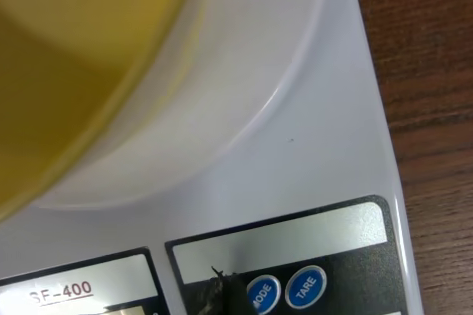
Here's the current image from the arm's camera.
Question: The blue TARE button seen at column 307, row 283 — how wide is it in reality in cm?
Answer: 1.6 centimetres

